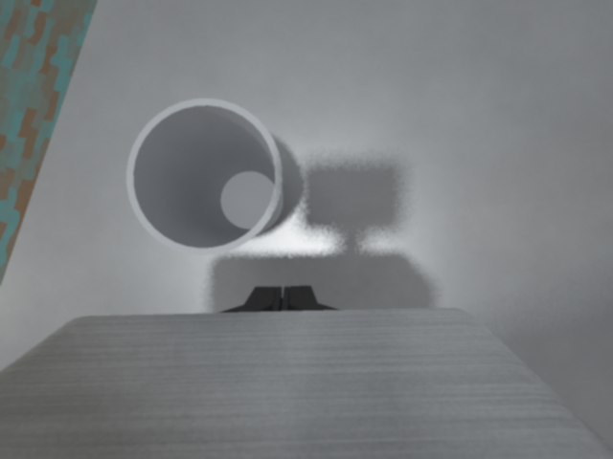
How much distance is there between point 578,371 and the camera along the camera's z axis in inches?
9.20

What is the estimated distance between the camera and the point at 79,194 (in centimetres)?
24.8

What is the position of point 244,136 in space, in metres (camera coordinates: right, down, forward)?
(-0.031, -0.047, 0.171)

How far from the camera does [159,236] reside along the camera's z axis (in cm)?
14.4

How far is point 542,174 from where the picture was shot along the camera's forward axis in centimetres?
23.7

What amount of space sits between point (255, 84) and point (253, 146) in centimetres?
8.8

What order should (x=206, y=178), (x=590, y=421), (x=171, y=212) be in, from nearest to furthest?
(x=171, y=212)
(x=206, y=178)
(x=590, y=421)

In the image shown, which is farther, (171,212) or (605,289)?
(605,289)

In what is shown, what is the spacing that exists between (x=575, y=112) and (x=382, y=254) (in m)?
0.166

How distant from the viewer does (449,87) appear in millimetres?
240

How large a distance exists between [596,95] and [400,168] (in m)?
0.144

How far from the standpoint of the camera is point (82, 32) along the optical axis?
112.2 cm

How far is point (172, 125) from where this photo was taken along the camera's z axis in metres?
0.153

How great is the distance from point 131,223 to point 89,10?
4.179 feet

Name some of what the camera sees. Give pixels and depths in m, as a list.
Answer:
- cup (205, 177): 0.209 m

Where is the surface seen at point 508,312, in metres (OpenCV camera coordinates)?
(0.140, 0.057, 0.236)

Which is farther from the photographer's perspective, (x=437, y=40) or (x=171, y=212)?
(x=437, y=40)

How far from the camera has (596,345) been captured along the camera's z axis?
234 millimetres
